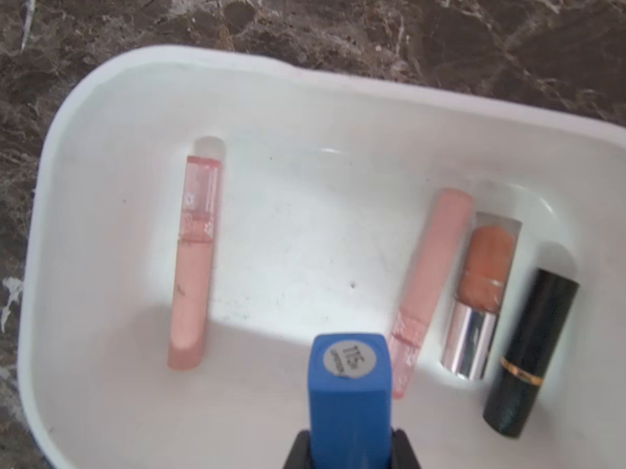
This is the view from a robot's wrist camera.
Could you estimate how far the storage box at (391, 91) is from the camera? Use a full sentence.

Along the camera's viewing axis, the storage box at (391, 91) is 0.12 m out.

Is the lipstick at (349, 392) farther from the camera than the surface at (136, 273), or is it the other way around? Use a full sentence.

Between the lipstick at (349, 392) and the surface at (136, 273), the object deeper in the scene is the surface at (136, 273).

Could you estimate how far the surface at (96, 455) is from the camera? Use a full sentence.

From where the picture was taken, the surface at (96, 455) is about 0.15 m away.

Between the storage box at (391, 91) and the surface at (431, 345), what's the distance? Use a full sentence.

As the crow flies, the storage box at (391, 91) to the surface at (431, 345) is 0.13 m.

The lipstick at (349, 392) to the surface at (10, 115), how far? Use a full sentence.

The estimated distance from the surface at (10, 115) to the lipstick at (349, 392) is 0.25 m.

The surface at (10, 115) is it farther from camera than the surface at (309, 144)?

yes

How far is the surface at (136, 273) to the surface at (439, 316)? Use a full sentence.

The surface at (439, 316) lies at a distance from the surface at (136, 273) of about 0.16 m.

